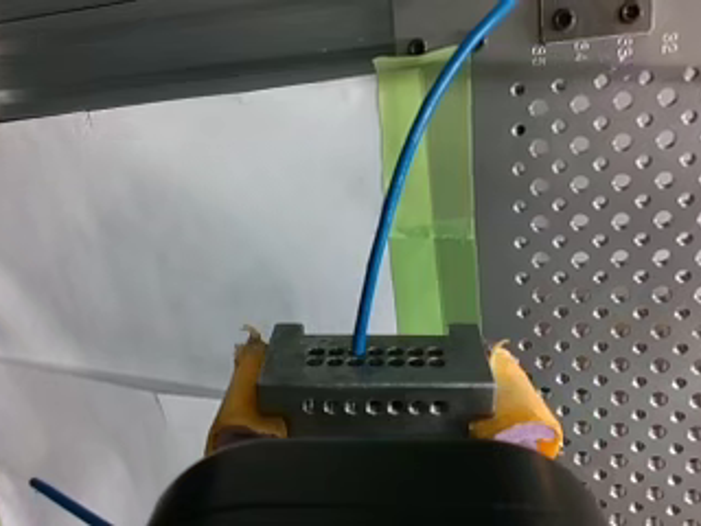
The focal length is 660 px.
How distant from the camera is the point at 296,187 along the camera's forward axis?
15.38 inches

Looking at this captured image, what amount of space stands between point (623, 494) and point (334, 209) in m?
0.238

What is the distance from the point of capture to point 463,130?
352mm

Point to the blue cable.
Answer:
(380, 235)

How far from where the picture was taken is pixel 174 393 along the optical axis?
46.4 cm

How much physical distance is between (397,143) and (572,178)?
9.5cm

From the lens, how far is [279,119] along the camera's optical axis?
382 mm

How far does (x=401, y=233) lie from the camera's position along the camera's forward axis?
37.7 centimetres

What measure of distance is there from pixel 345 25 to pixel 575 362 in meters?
0.226

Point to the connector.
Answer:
(375, 367)

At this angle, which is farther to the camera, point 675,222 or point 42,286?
point 42,286

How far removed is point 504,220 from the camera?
35.8cm

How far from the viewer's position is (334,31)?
14.33 inches

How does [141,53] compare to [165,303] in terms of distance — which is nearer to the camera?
[141,53]

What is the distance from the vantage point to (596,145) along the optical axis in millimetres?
334

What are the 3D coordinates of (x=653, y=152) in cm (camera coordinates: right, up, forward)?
(15.0, 5.5, 32.7)

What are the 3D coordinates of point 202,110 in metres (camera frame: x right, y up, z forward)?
(-0.087, 0.090, 0.395)

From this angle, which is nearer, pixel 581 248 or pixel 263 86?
pixel 581 248

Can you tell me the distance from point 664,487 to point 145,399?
1.128ft
